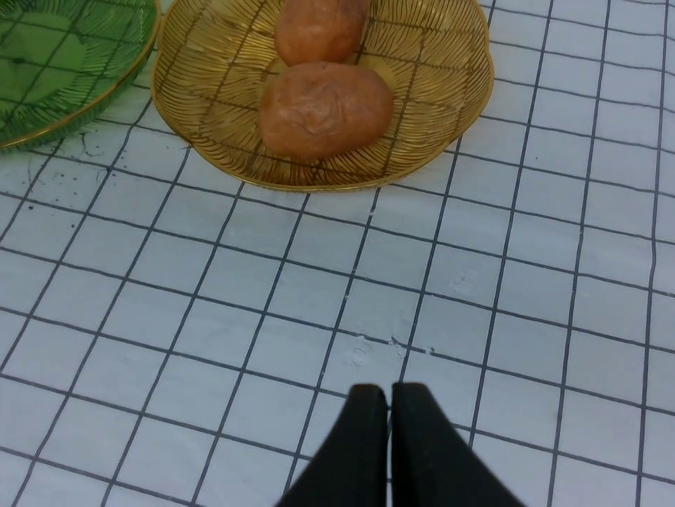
Let me know the depth of the spot at (462, 424).
(A) 0.251 m
(B) 0.371 m
(C) 0.813 m
(D) 0.549 m
(B) 0.371 m
Is the spot at (586, 173) farther from the camera than the spot at (607, 402), or is it the other way around?
(A) the spot at (607, 402)
(B) the spot at (586, 173)
(B) the spot at (586, 173)
Find the depth of the spot at (267, 46).
(A) 0.344 m
(B) 0.528 m
(C) 1.243 m
(D) 0.810 m
(B) 0.528 m
Estimate how far from the lens the spot at (335, 313) is.
(A) 0.845 m
(B) 0.200 m
(C) 1.739 m
(D) 0.411 m
(D) 0.411 m
Checking: how far is the spot at (633, 305) from the spot at (607, 402)?
(A) 0.276 m
(B) 0.550 m
(C) 0.070 m
(D) 0.139 m
(C) 0.070 m
Give me the direct distance from the spot at (140, 327) to the spot at (586, 173).
(A) 0.050 m
(B) 0.326 m
(C) 0.094 m
(D) 0.175 m
(B) 0.326 m
For this image, determine the depth of the spot at (633, 305).
(A) 0.266 m
(B) 0.175 m
(C) 0.404 m
(D) 0.614 m
(C) 0.404 m
depth from camera for the spot at (140, 327)
(A) 0.412 m
(B) 0.110 m
(C) 0.057 m
(D) 0.213 m
(A) 0.412 m
